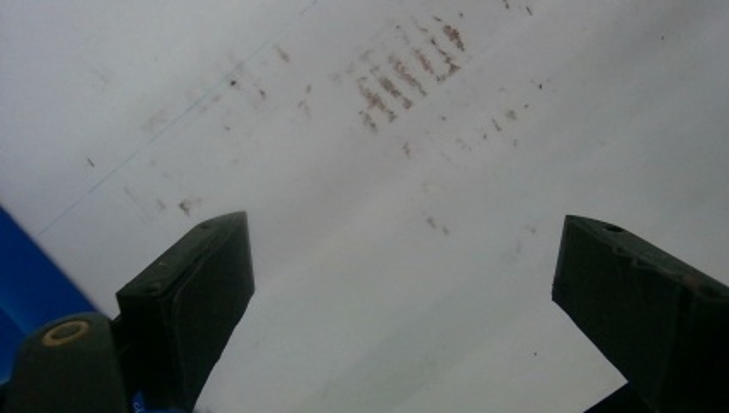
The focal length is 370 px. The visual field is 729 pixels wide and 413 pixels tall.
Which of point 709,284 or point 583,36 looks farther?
point 583,36

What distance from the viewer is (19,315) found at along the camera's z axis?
18.0cm

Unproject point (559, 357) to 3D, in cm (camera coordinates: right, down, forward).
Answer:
(12.4, 9.5, 23.3)

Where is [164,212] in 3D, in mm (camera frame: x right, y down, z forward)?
(-115, 4, 215)

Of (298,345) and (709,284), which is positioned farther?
(298,345)

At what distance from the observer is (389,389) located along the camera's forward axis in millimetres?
232

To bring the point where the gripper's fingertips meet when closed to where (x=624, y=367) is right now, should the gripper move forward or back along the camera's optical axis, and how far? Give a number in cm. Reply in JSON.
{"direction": "back", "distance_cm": 3.9}

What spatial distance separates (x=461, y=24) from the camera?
205 millimetres

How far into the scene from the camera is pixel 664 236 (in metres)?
0.224

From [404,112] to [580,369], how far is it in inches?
7.66

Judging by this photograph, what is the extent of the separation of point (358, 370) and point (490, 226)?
0.393ft

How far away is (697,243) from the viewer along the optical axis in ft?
0.738

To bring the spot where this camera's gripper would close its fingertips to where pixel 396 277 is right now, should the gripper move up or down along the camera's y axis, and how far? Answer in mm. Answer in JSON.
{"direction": "down", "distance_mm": 36}

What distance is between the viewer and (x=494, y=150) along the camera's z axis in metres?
0.215

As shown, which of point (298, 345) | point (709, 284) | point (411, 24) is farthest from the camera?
point (298, 345)

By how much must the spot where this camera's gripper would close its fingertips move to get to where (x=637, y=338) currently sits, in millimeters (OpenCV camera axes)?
(41, 18, -42)

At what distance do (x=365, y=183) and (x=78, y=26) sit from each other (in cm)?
17.8

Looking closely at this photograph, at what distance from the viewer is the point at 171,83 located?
206mm

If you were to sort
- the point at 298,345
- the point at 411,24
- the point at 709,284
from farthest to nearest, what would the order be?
the point at 298,345 → the point at 411,24 → the point at 709,284

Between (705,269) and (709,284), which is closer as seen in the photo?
(709,284)

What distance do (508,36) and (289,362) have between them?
0.752 feet

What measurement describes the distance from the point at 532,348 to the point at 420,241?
0.099 metres

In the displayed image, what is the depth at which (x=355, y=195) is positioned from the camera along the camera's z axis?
0.216 metres

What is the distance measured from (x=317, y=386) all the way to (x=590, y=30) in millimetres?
263

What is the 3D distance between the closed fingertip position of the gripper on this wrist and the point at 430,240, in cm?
11.3

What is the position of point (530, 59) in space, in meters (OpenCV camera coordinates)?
(0.094, -0.083, 0.208)

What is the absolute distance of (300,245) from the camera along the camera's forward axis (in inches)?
8.62
